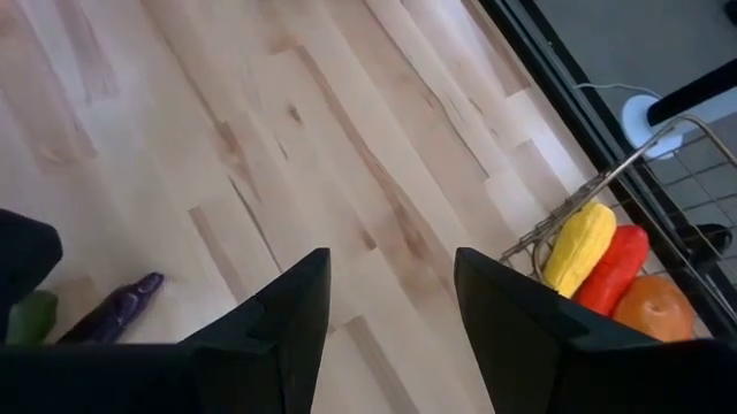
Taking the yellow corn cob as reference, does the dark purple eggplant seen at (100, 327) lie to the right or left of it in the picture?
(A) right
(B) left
(B)

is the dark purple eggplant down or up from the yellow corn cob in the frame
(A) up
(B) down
(B)

